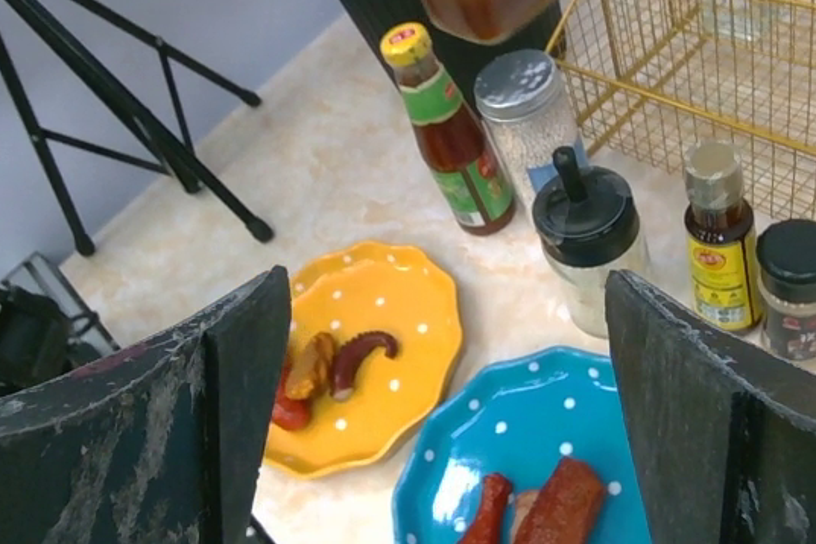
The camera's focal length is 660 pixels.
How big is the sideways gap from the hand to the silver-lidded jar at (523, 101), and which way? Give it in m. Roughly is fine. 0.04 m to the right
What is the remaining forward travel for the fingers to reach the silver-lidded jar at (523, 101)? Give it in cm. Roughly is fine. 23 cm
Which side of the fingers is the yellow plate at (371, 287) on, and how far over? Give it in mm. 72 mm to the left
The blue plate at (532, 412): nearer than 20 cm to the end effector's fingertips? Nope
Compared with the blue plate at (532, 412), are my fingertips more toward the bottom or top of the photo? Top
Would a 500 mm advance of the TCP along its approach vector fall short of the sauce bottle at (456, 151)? Nope
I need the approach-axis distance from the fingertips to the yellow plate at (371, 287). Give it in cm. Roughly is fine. 21 cm
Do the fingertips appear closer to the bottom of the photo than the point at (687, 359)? Nope
